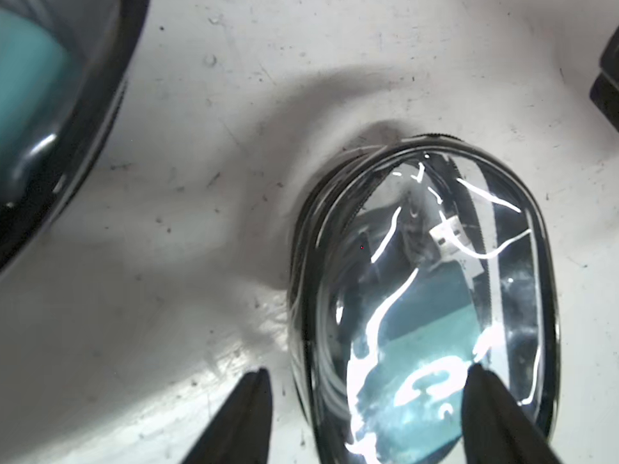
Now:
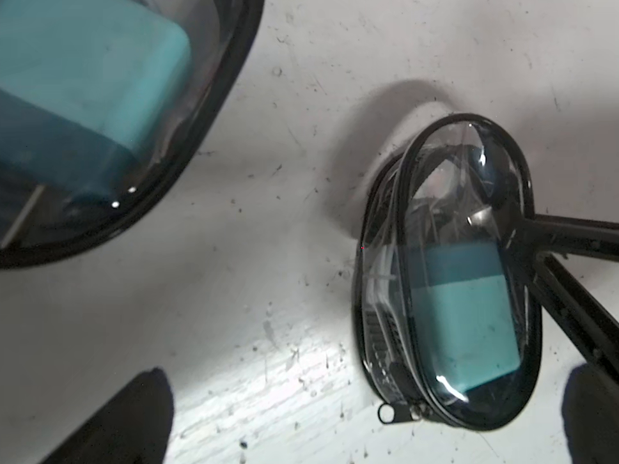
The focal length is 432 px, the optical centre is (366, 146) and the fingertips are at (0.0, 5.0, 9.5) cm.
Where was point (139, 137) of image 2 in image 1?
out of view
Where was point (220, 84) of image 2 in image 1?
[94, 99]
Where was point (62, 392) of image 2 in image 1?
out of view
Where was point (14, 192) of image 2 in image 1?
out of view
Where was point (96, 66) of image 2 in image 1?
out of view
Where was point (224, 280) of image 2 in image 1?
[151, 313]
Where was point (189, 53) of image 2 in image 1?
[60, 55]
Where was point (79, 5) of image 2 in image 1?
out of view
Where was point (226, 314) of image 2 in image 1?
[156, 349]
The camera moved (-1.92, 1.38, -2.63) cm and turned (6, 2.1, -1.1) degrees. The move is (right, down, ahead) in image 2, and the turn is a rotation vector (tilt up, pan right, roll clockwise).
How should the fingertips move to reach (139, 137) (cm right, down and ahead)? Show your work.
Same point in image 1: out of view, so can't triangulate
Depth ~ 9.9 cm
Right of the camera = (x - centre x) * depth / focal length = (139 - 366) * 9.9 / 432 = -5.2 cm
Down from the camera = (y - centre y) * depth / focal length = (137 - 146) * 9.9 / 432 = -0.2 cm
From the fingertips = (right, down, depth) - fingertips = (-5.2, -0.2, 9.9) - (0.0, 5.0, 9.5) = (-5.2, -5.2, 0.4) cm
Between the fingers? no
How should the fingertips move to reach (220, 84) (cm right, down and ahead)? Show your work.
Same point in image 1: (94, 99)
Lens distortion: small
Corrected for the turn = (94, 99) rotated by (-6, -2.1, 1.1) degrees = (74, 138)
Shift in x = 74 - 220 = -146 px
Pixels from centre = 74 - 366 = -292 px
Depth = (focal length * move right - pixels from centre * move ahead) / shift = (432 * (-1.92) - (-292) * (-2.63)) / (-146) = (-829.44 - 767.96) / (-146) = -1597.4 / (-146) = 10.9 cm
Right of the camera = (x - centre x) * depth / focal length = (220 - 366) * 10.9 / 432 = -3.7 cm
Down from the camera = (y - centre y) * depth / focal length = (84 - 146) * 10.9 / 432 = -1.6 cm
From the fingertips = (right, down, depth) - fingertips = (-3.7, -1.6, 10.9) - (0.0, 5.0, 9.5) = (-3.7, -6.6, 1.4) cm
Between the fingers? no
